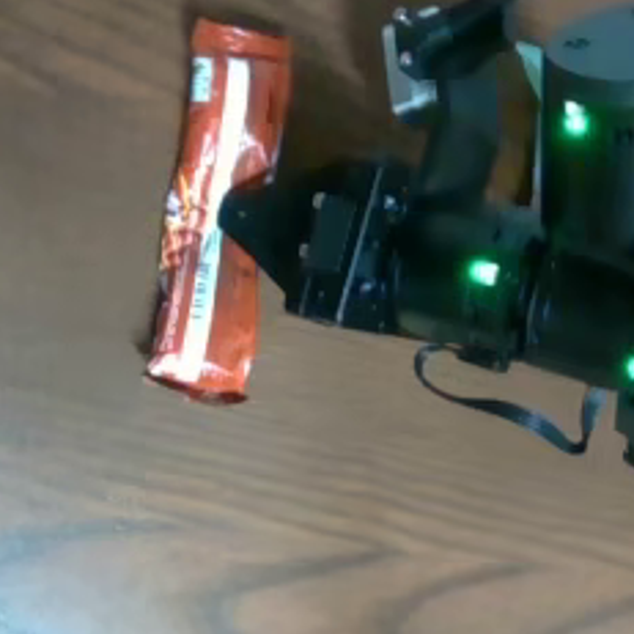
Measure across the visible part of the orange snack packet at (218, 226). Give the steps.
Actual size ≈ 16.9 cm
Edges: (196, 396), (244, 29)
Size in pixels = √((244 - 196)² + (396 - 29)²) = 370 px
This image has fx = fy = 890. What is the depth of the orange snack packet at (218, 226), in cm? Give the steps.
Distance from the camera = focal length × actual size / size in pixels = 890 × 16.9 / 370 = 40.7 cm
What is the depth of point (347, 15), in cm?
44.0
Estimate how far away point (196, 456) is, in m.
0.42
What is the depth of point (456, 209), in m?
0.33
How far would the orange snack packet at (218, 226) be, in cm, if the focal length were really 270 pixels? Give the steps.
Distance from the camera = focal length × actual size / size in pixels = 270 × 16.9 / 370 = 12.3 cm
